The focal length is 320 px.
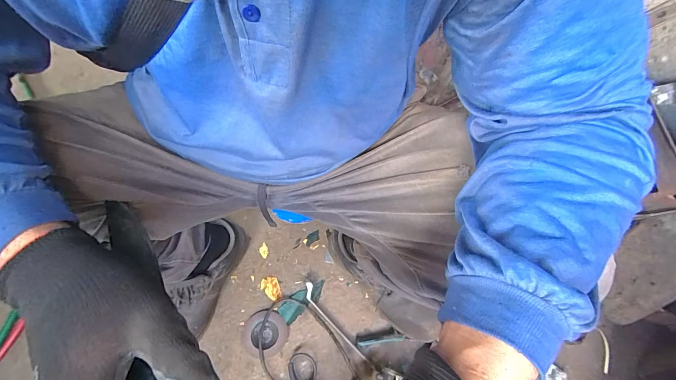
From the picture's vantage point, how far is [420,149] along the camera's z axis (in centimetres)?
37.6

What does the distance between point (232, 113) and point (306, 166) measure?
3.79 inches

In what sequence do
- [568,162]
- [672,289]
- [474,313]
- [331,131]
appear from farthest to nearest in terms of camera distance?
[672,289]
[331,131]
[568,162]
[474,313]

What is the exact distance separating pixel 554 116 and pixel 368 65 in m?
0.15

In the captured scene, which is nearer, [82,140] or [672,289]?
[82,140]

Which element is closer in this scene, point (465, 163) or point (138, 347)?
point (138, 347)

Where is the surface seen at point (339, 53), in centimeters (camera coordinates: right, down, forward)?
(0.1, -11.0, 25.7)

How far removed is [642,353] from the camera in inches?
26.99

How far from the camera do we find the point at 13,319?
64.3 centimetres

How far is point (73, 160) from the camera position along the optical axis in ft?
1.09

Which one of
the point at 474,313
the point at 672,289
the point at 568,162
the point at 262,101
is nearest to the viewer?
the point at 474,313

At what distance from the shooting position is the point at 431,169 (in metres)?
0.35

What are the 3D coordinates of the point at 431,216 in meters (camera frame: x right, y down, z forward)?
(0.099, 0.028, 0.340)

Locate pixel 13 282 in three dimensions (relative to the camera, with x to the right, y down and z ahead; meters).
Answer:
(-0.208, 0.060, 0.206)

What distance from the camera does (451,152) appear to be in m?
0.35

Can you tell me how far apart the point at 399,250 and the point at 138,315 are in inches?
10.37

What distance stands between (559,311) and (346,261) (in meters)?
0.48

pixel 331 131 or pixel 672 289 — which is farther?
pixel 672 289

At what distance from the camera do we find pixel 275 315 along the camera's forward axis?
0.69 m

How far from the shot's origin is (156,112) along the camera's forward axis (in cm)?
34.3

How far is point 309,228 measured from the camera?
795 mm

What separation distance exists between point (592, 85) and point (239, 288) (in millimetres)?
700

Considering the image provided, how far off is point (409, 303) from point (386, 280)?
0.18 metres
